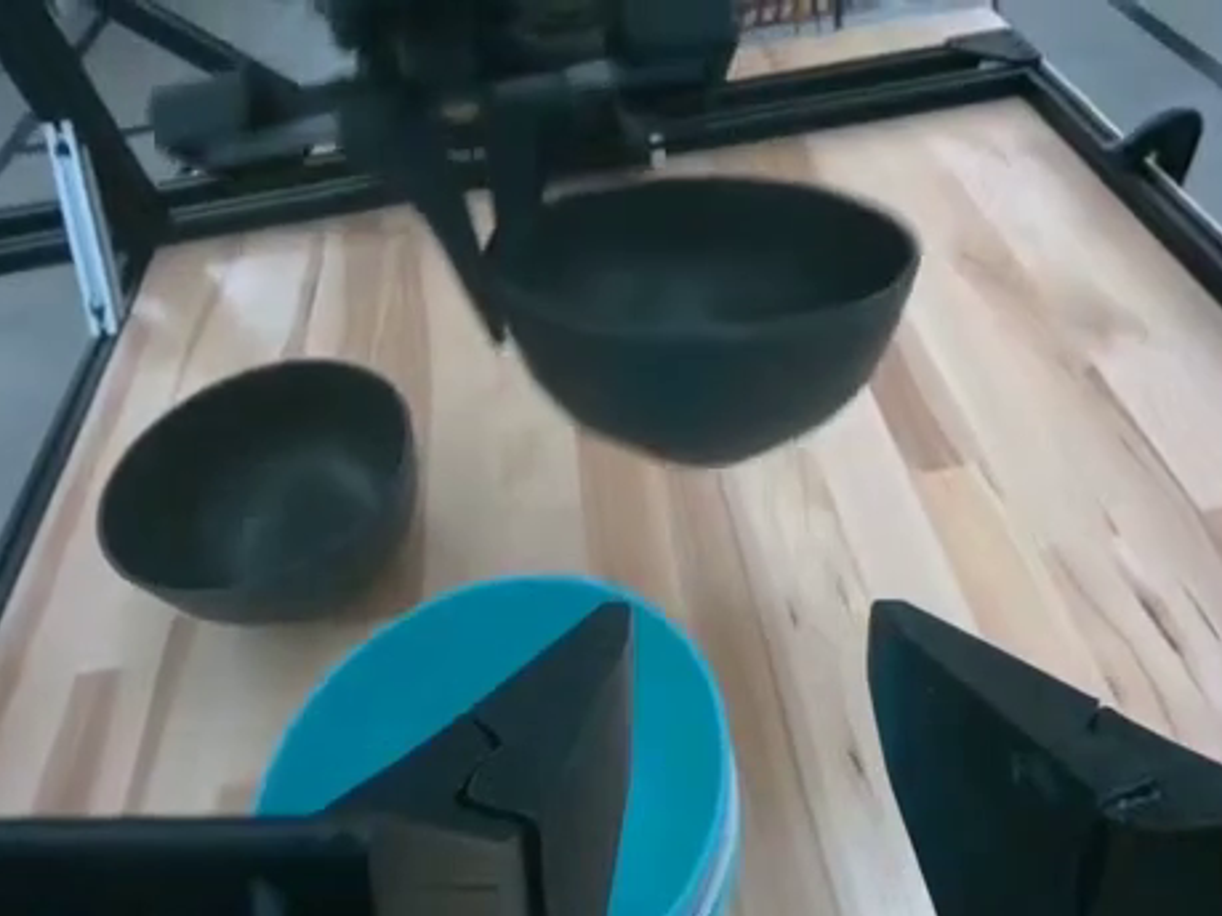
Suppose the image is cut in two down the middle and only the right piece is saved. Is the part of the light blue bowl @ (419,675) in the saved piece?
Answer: no
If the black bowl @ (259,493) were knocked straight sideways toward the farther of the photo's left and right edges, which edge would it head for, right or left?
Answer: right
